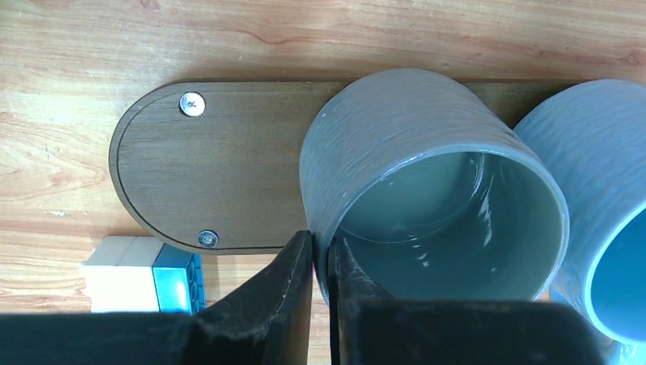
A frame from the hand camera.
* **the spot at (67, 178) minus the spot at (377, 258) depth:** 1.7 inches
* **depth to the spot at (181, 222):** 8.8 inches
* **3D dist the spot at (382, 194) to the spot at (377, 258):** 1.2 inches
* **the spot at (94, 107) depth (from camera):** 8.7 inches
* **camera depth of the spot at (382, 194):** 7.8 inches
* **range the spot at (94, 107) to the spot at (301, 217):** 5.0 inches
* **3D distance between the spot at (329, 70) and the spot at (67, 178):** 6.6 inches
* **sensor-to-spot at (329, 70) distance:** 8.5 inches
